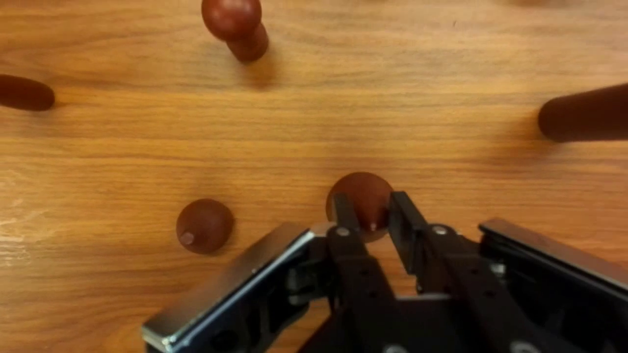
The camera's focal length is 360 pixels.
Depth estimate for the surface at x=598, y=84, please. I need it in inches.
8.7 in.

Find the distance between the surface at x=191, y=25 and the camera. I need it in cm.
22.2 cm.

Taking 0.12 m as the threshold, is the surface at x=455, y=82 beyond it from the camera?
Yes.

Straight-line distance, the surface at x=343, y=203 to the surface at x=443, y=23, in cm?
13.8 cm.

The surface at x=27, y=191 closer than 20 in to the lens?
Yes.

